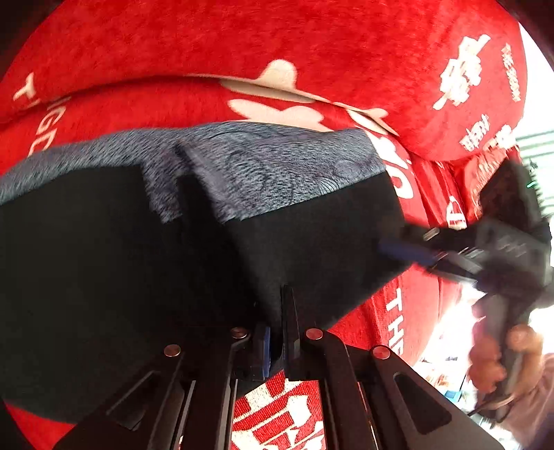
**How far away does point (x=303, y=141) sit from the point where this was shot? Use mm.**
160mm

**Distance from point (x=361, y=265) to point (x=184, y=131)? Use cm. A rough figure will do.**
17cm

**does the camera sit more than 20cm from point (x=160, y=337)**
No

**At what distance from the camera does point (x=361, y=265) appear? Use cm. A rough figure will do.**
17cm

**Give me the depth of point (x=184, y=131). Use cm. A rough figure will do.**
13cm

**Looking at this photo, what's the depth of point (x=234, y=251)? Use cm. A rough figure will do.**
12cm

